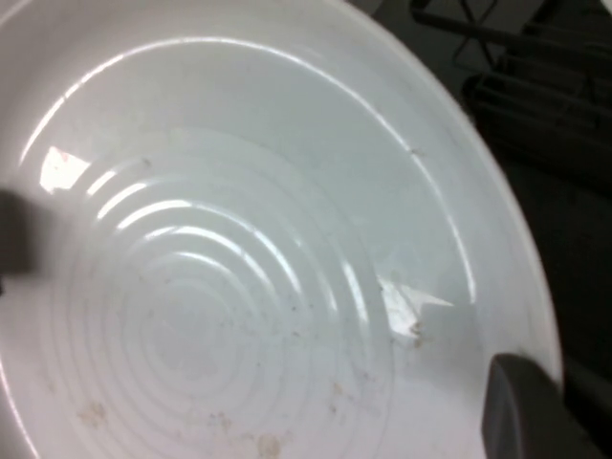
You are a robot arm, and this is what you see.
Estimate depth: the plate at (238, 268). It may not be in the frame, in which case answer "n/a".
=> 16.3 centimetres
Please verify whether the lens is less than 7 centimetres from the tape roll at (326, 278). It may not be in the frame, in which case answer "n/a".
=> n/a
